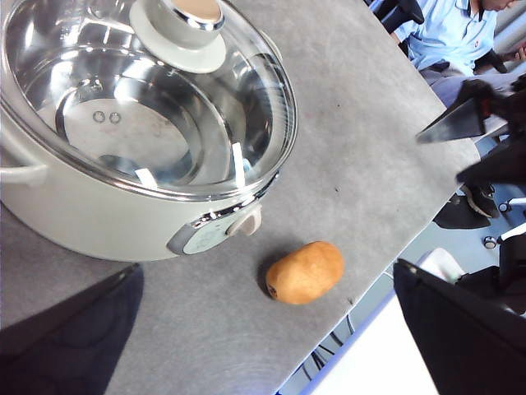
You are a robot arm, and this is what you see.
> how far sideways is the potato at pixel [302, 276] from the tool tip
The sideways correction needed to align the end effector with the potato at pixel [302, 276] is 0.03m right.
> Tell me the sideways distance I'd have to cover to line up with the lid at pixel [163, 98].
Lining my fingers up with the lid at pixel [163, 98] takes a sideways move of 0.11m left.
> How far is the potato at pixel [302, 276] in front of your fingers, counting only the gripper's forward direction?
The forward distance from the fingertips along the approach axis to the potato at pixel [302, 276] is 0.22m.
